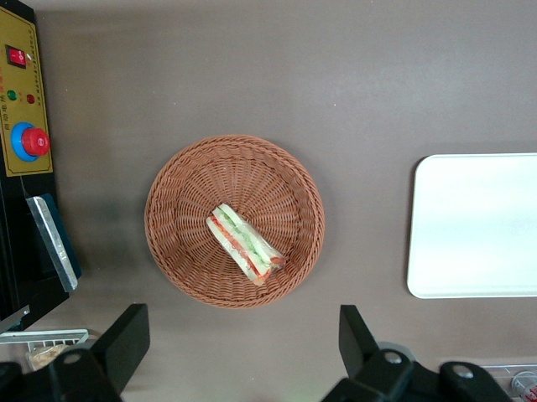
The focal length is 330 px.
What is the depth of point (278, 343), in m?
0.635
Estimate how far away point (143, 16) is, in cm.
51.7
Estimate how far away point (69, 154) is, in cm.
56.2
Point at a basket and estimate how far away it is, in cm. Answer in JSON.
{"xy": [181, 181], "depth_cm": 55.1}
